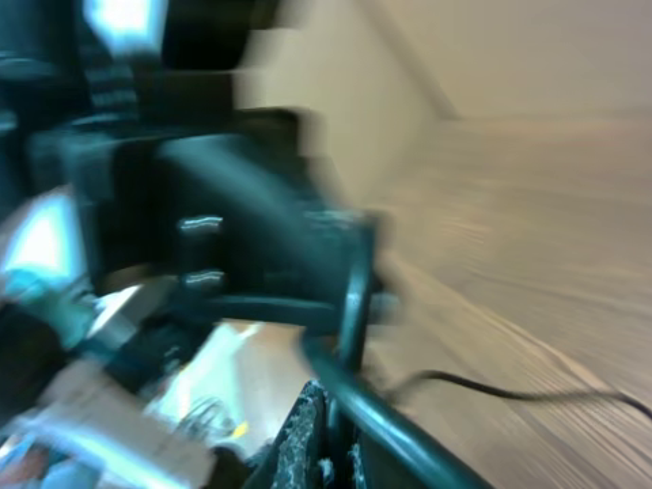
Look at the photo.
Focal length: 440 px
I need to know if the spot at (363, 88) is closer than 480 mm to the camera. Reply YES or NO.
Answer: NO
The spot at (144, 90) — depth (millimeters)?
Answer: Approximately 140 mm.
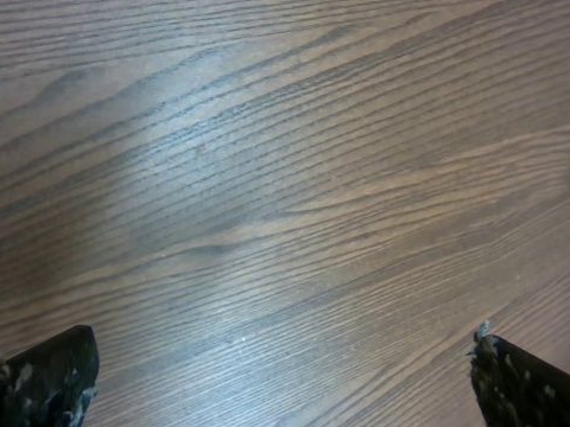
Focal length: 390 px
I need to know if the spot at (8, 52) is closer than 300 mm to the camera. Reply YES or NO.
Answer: YES
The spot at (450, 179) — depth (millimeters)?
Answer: Approximately 338 mm.
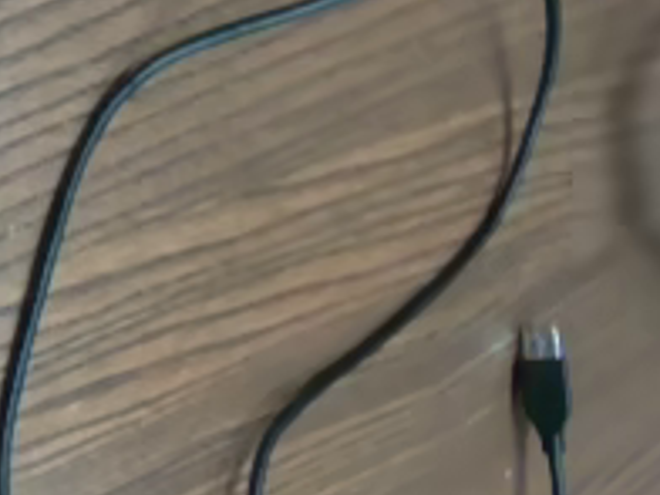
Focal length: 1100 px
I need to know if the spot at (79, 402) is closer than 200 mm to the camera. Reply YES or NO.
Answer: NO
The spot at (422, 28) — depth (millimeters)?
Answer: Approximately 403 mm.
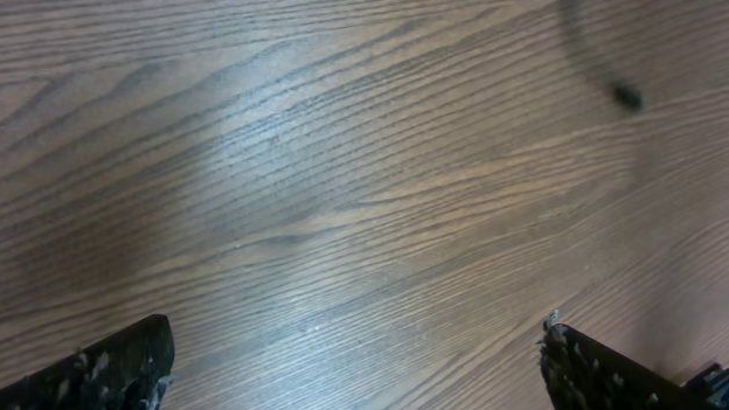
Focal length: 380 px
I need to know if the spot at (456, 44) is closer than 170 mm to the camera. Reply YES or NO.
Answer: NO
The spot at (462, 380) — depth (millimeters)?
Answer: Approximately 351 mm.
